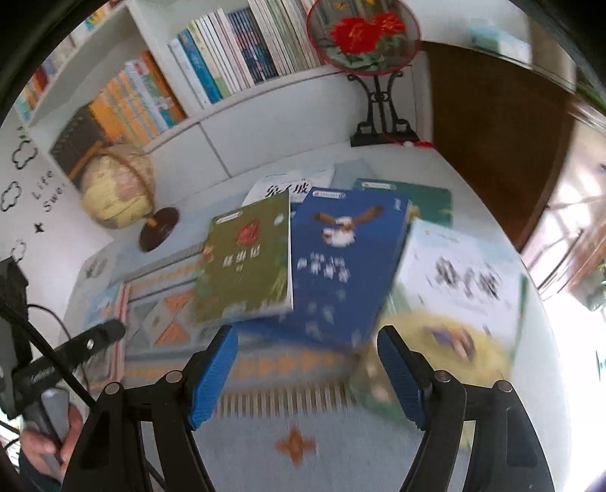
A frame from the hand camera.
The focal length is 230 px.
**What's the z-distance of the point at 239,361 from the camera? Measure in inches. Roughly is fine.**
Somewhere near 10 inches.

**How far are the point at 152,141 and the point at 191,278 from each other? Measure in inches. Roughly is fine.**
It's about 14 inches.

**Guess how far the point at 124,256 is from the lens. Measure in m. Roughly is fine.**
Approximately 0.51 meters.

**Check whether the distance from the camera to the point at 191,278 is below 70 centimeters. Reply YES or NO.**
YES

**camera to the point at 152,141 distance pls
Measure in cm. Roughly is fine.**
Roughly 41 centimeters.

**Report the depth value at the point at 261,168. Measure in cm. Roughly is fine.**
It's about 51 centimeters away.

